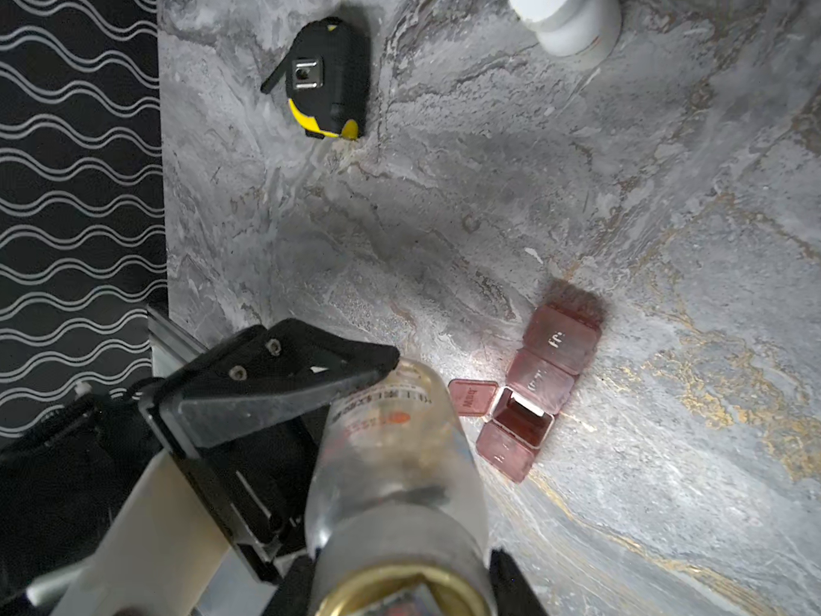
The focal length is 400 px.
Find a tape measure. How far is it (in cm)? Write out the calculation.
Pixel: (322, 67)
Edge pixels: (288, 51), (365, 106)
Size in the image = √((365 - 288)² + (106 - 51)²) = 95 px
True size ≈ 7.1 cm
Depth = focal length · true size / size in the image = 400 · 7.1 / 95 = 29.9 cm
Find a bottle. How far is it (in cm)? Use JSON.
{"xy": [403, 612], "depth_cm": 7.4}
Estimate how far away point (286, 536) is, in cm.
17.8
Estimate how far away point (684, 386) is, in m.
0.228
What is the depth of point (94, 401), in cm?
23.0
